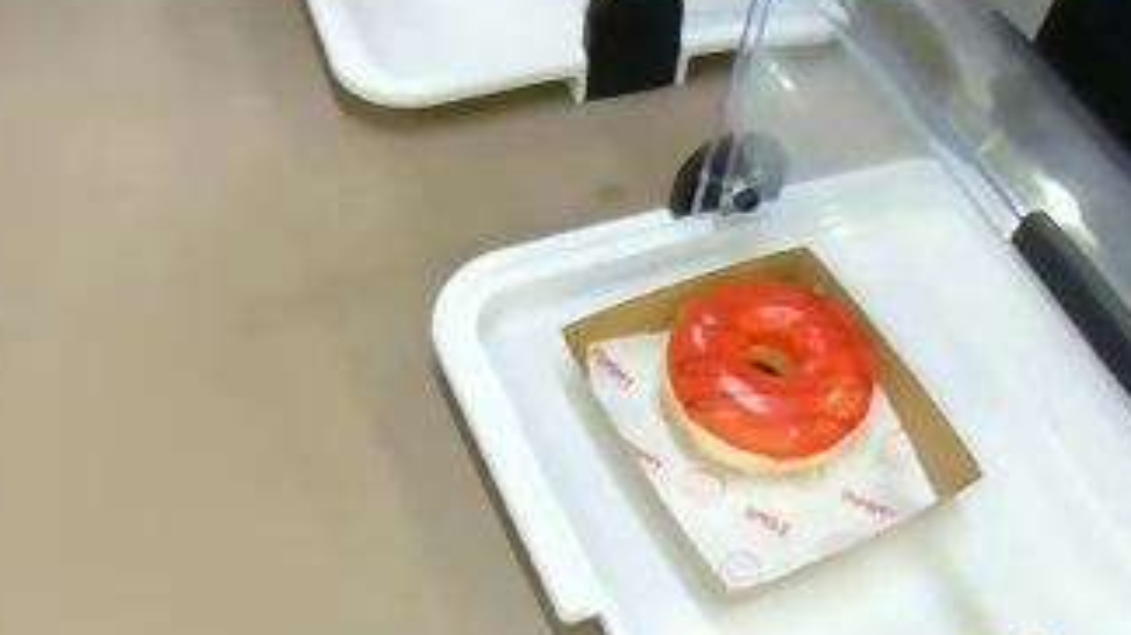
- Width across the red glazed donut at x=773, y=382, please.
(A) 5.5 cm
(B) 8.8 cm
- (B) 8.8 cm
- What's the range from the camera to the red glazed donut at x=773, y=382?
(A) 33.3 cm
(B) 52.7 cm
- (B) 52.7 cm
